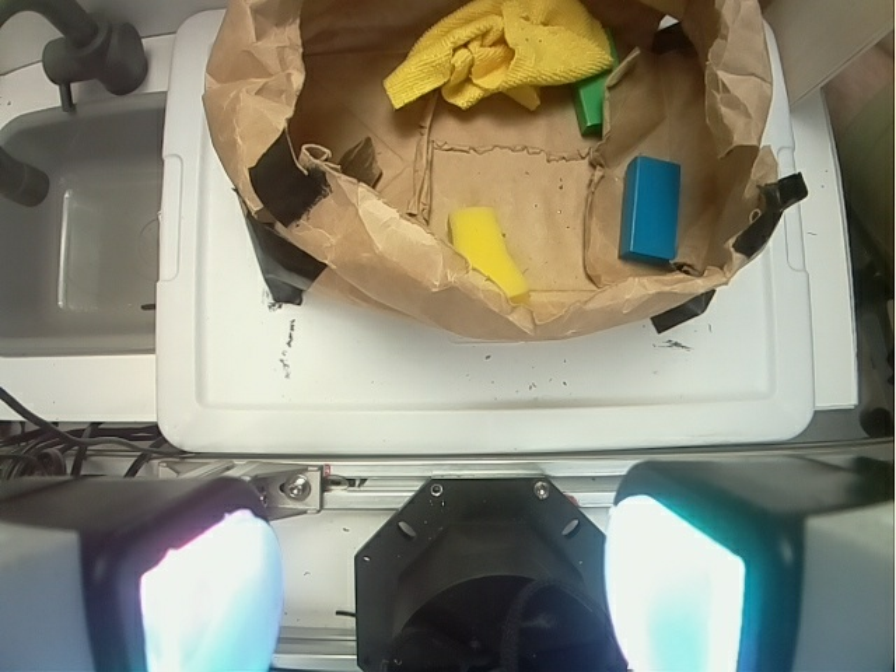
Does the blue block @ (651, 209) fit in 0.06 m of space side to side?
yes
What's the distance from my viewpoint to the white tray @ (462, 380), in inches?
Close to 11.2 in.
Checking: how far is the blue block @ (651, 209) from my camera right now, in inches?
Estimated at 10.7 in.
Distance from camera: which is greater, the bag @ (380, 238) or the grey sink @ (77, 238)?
The grey sink.
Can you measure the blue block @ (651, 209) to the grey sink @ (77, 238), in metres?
It's about 0.435 m.
